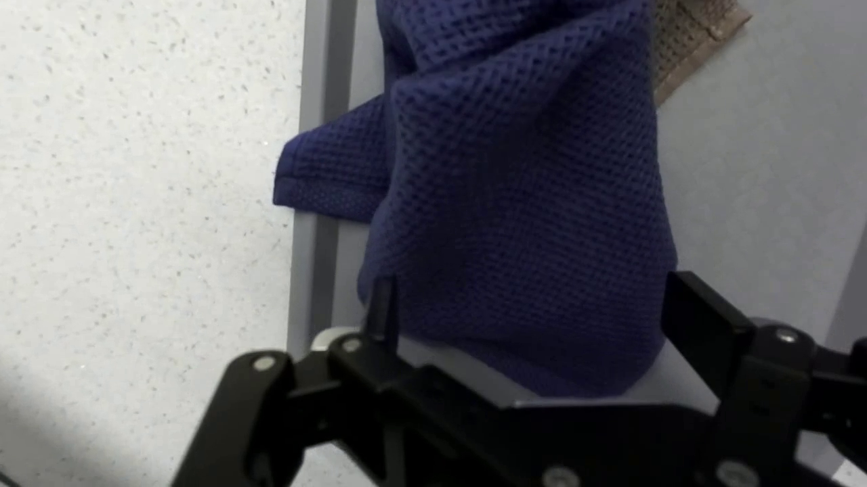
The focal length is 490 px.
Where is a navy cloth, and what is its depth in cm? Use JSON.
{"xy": [492, 164], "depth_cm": 17.7}
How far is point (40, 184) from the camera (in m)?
0.278
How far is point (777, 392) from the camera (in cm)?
8.7
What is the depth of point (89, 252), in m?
0.285
